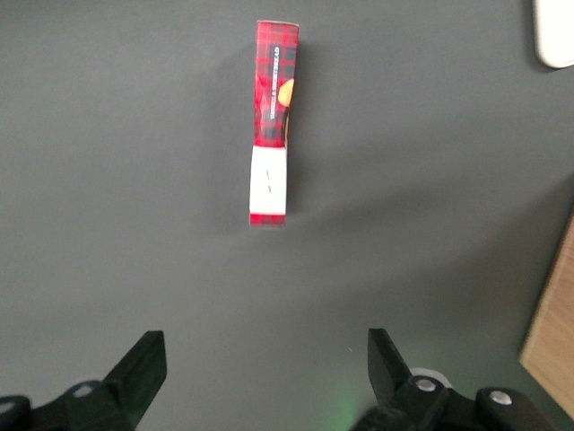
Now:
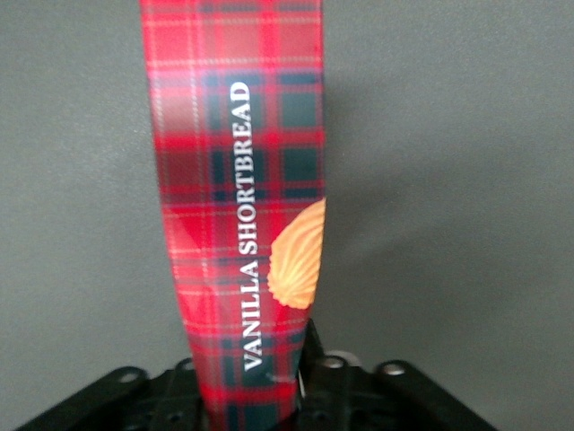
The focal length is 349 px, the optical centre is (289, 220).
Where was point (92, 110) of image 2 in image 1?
[209, 41]
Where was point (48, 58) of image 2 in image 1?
[194, 17]
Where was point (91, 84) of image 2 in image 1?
[209, 30]
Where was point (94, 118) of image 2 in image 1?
[209, 45]
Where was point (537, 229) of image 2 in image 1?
[389, 117]
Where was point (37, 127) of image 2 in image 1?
[185, 45]
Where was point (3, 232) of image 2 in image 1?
[164, 90]
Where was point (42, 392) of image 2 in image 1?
[171, 166]
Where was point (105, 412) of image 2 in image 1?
on the gripper
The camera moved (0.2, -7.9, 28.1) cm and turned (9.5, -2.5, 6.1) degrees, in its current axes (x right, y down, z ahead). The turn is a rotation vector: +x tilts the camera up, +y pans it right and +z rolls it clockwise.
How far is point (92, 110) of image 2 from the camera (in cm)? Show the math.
In image 1: (209, 41)
Lens distortion: small
With the camera's turn undone = (209, 41) rotated by (-9.5, 2.5, -6.1) degrees = (215, 118)
Disparity in x = 215 - 92 = 123 px
Pixels from centre = 215 - 289 = -74 px
Depth = (focal length * move right - pixels from centre * move ahead) / disparity = (349 * 0.2 - (-74) * 28.1) / 123 = (69.8 - (-2079.4)) / 123 = 2149.2 / 123 = 17.5 cm
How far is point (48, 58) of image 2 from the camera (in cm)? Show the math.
In image 1: (194, 17)
Lens distortion: small
With the camera's turn undone = (194, 17) rotated by (-9.5, 2.5, -6.1) degrees = (200, 99)
Disparity in x = 200 - 48 = 152 px
Pixels from centre = 200 - 289 = -89 px
Depth = (focal length * move right - pixels from centre * move ahead) / disparity = (349 * 0.2 - (-89) * 28.1) / 152 = (69.8 - (-2500.9)) / 152 = 2570.7 / 152 = 16.9 cm
